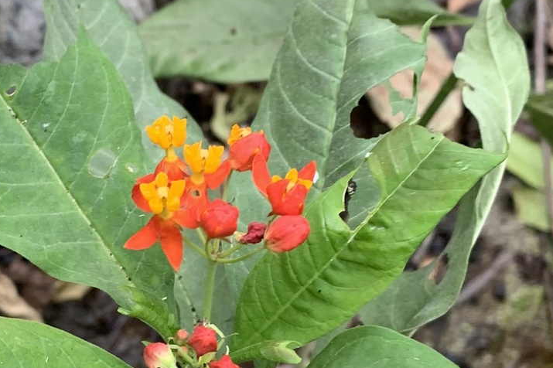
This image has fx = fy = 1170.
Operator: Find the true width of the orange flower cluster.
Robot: roughly 0.041 metres
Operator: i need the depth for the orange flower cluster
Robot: roughly 0.283 metres
